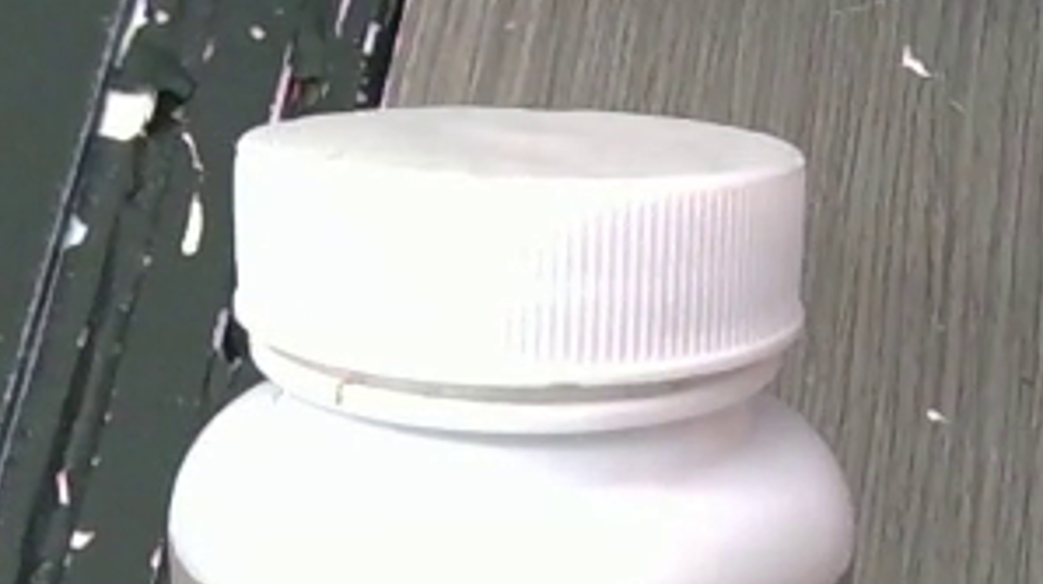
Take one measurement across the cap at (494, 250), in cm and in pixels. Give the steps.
Actual span ~ 3.7 cm
Opposite edges: (236, 250), (799, 250)
Span in the image = 799 - 236 = 563 px
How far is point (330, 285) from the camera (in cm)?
8.3
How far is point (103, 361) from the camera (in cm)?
29.7
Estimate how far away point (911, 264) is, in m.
0.286
